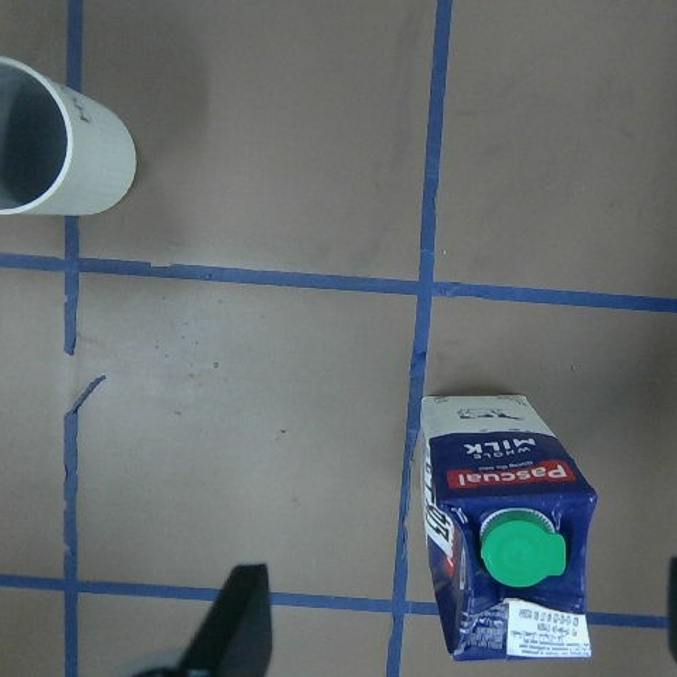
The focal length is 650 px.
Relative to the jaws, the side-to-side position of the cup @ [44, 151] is 26 cm to the left.
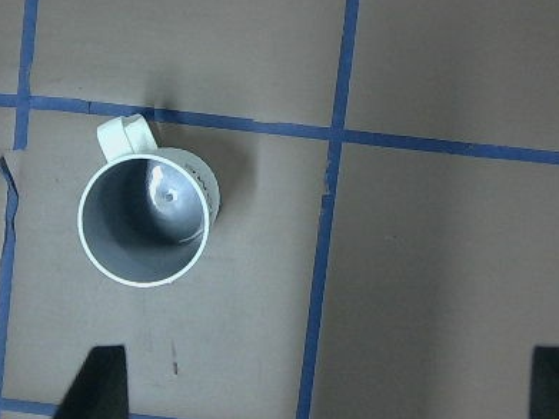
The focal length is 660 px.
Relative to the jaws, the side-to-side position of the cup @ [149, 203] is 11 cm to the left.
